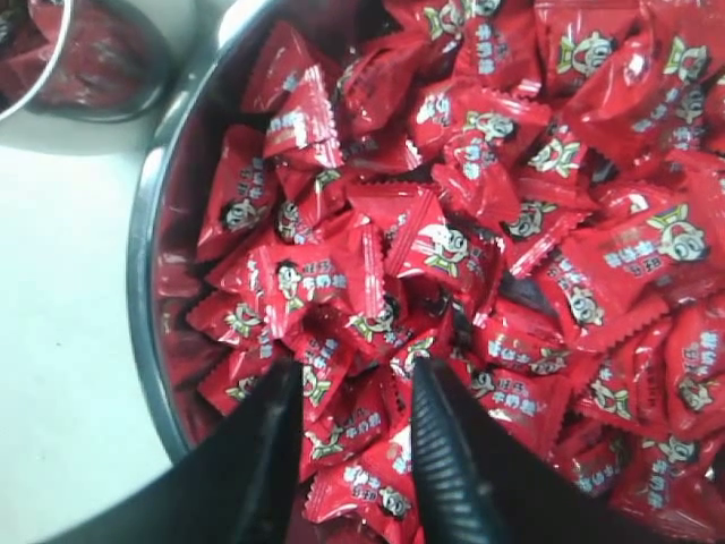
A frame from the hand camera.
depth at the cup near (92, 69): 14 cm.
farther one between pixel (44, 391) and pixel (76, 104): Pixel (44, 391).
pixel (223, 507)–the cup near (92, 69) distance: 11 cm.
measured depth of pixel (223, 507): 7 cm.
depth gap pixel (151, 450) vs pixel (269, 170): 4 cm.
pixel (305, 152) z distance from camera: 16 cm.
